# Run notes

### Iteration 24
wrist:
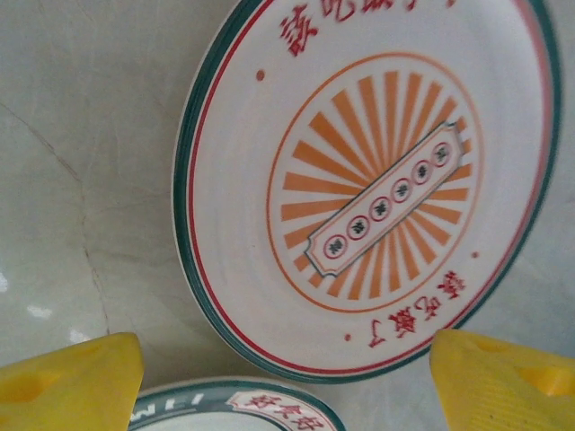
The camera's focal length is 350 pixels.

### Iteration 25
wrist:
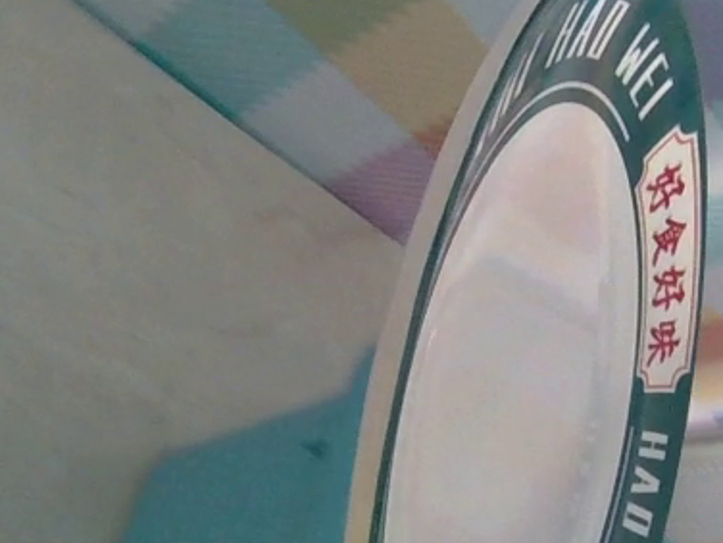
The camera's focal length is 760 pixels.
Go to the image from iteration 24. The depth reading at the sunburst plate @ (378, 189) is 0.151 meters.
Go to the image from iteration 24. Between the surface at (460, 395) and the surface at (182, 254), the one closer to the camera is the surface at (460, 395).
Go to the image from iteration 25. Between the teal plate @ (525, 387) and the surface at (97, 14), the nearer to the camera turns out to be the teal plate @ (525, 387).
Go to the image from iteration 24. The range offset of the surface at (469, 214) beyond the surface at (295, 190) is 0.045 meters.
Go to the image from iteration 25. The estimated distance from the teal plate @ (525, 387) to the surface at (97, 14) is 0.421 meters.
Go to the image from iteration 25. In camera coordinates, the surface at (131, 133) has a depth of 0.464 meters.
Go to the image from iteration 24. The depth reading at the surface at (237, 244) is 0.127 meters.
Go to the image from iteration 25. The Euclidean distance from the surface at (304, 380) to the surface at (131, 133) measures 0.195 meters.
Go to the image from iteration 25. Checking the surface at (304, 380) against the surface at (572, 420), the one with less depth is the surface at (572, 420).
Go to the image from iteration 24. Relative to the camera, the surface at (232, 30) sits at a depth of 0.095 meters.
